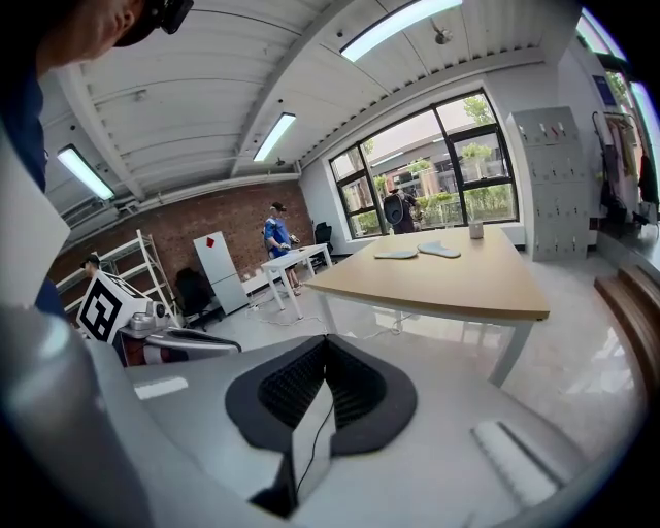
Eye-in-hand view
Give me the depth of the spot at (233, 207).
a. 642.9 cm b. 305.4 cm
b
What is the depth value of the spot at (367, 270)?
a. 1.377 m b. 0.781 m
b
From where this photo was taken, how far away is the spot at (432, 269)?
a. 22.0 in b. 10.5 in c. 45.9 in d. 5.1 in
a
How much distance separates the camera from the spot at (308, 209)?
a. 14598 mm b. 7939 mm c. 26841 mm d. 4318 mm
d
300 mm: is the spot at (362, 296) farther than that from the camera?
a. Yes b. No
a
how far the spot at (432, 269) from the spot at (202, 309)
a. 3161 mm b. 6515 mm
a
